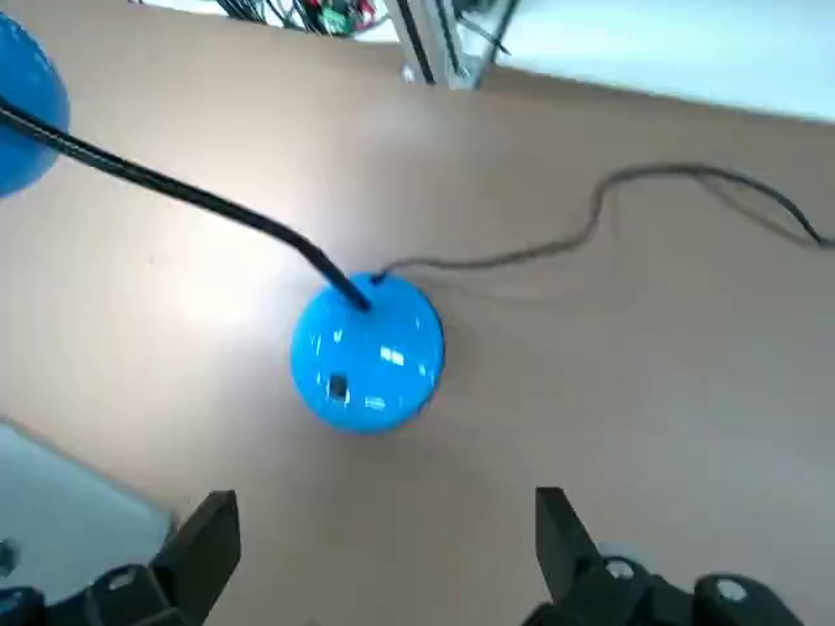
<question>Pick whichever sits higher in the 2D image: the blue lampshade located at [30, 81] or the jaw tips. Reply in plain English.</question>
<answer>The blue lampshade located at [30, 81] is higher in the 2D image.</answer>
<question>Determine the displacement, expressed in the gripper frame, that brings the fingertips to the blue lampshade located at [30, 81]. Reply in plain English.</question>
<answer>I can touch the blue lampshade located at [30, 81] with my fingertips by moving 17 cm left, 15 cm up and 9 cm forward.</answer>
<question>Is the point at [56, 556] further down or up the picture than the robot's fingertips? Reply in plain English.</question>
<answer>In the picture, the point at [56, 556] appears further down.</answer>
